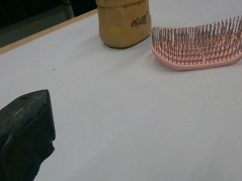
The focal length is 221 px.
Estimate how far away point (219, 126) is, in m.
0.191
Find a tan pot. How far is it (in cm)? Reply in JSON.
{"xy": [123, 16], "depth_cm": 30.4}
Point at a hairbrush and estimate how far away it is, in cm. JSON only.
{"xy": [203, 42], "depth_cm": 26.5}
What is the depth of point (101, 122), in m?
0.215
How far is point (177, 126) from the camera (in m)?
0.197
